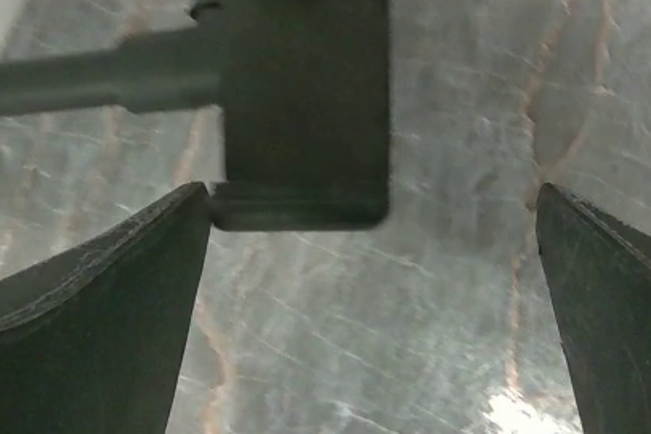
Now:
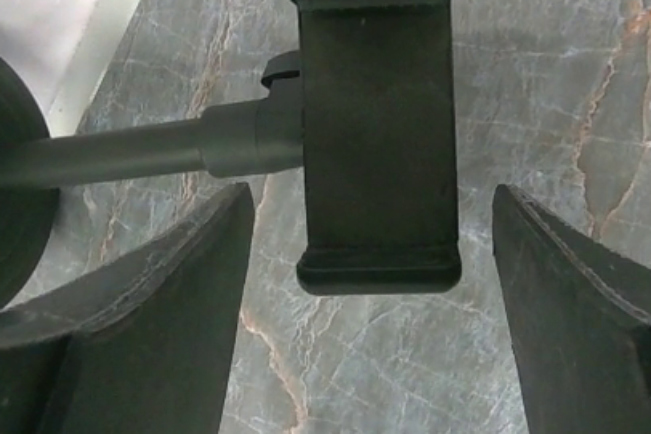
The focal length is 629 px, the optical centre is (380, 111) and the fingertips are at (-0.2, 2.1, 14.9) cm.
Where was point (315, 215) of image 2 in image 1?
[232, 142]
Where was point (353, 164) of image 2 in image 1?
[277, 91]
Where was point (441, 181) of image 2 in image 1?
[373, 111]
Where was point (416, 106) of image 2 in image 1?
[348, 25]
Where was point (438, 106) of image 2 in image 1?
[373, 26]
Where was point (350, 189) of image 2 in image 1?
[273, 120]
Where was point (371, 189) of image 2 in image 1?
[297, 120]
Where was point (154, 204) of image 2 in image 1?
[74, 148]
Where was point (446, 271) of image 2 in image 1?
[372, 207]
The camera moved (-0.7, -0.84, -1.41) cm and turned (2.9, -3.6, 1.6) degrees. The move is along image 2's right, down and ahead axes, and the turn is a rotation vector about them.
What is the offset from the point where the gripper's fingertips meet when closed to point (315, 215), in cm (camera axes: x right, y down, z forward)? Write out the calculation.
Match in image 1: (232, 142)
Lens distortion: small
Corrected for the turn = (232, 142) rotated by (-2.9, 3.6, -1.6) degrees = (274, 177)
Disparity in x = 274 - 315 = -41 px
Pixels from centre = 274 - 380 = -106 px
Depth = (focal length × move right - pixels from centre × move ahead) / disparity = (629 × (-0.7) - (-106) × (-1.41)) / (-41) = (-440.3 - 149.46) / (-41) = -589.76 / (-41) = 14.4 cm
Right of the camera = (x - centre x) × depth / focal length = (315 - 380) × 14.4 / 629 = -1.5 cm
Down from the camera = (y - centre y) × depth / focal length = (215 - 111) × 14.4 / 629 = 2.4 cm
Offset = (right, down, depth) - fingertips = (-1.5, 2.4, 14.4) - (-0.2, 2.1, 14.9) = (-1.3, 0.3, -0.5) cm
Between the fingers? yes
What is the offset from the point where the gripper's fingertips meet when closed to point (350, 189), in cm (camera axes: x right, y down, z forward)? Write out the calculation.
Match in image 1: (273, 120)
Lens distortion: small
Corrected for the turn = (273, 120) rotated by (-2.9, 3.6, -1.6) degrees = (314, 154)
Disparity in x = 314 - 350 = -36 px
Pixels from centre = 314 - 380 = -66 px
Depth = (focal length × move right - pixels from centre × move ahead) / disparity = (629 × (-0.7) - (-66) × (-1.41)) / (-36) = (-440.3 - 93.06) / (-36) = -533.36 / (-36) = 14.8 cm
Right of the camera = (x - centre x) × depth / focal length = (350 - 380) × 14.8 / 629 = -0.7 cm
Down from the camera = (y - centre y) × depth / focal length = (189 - 111) × 14.8 / 629 = 1.8 cm
Offset = (right, down, depth) - fingertips = (-0.7, 1.8, 14.8) - (-0.2, 2.1, 14.9) = (-0.5, -0.3, -0.1) cm
Between the fingers? yes
